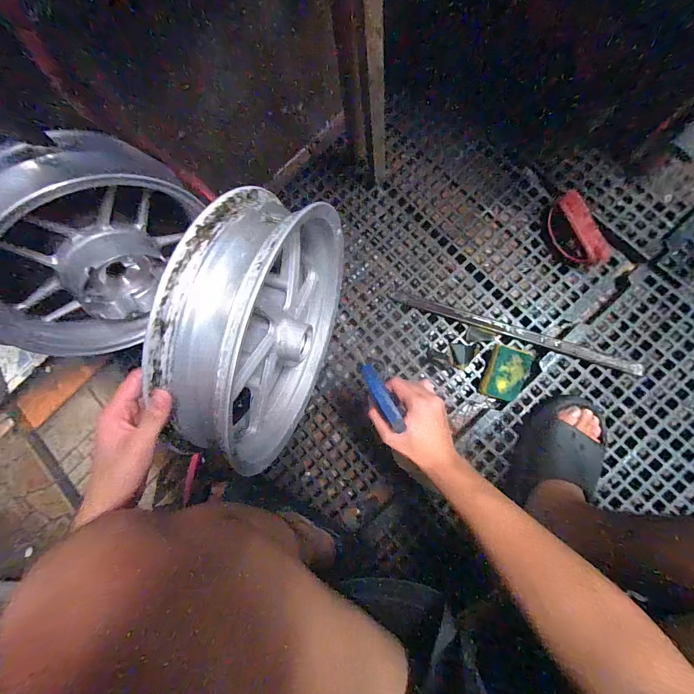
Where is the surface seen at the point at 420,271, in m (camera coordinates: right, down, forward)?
(0.153, -0.157, 0.692)

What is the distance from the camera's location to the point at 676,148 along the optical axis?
0.61 meters

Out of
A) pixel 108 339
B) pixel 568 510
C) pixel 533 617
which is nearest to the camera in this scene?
pixel 533 617

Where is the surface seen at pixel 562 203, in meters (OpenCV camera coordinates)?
(0.395, -0.263, 0.606)

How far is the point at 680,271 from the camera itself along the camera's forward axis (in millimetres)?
634

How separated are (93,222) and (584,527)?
2.883 feet

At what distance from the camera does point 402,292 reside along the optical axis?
2.257 ft

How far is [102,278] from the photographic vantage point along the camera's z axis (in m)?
0.53

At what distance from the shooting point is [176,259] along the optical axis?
1.044 feet

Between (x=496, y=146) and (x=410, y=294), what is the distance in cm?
34.8

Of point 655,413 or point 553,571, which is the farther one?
point 655,413

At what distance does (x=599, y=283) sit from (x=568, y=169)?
23.5cm

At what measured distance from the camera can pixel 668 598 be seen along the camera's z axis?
411 millimetres

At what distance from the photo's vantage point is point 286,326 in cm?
45.3

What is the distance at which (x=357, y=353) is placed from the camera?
2.272ft

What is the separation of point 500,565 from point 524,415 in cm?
36.3

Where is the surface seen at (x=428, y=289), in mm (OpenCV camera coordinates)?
(168, -119, 684)

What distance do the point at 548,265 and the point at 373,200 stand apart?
1.247 ft

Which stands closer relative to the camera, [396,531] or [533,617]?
[533,617]

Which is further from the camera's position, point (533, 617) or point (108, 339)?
point (108, 339)

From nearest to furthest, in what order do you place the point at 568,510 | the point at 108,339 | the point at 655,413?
the point at 568,510, the point at 655,413, the point at 108,339

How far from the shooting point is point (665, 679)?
0.746ft

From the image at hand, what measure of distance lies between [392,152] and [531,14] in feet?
0.99
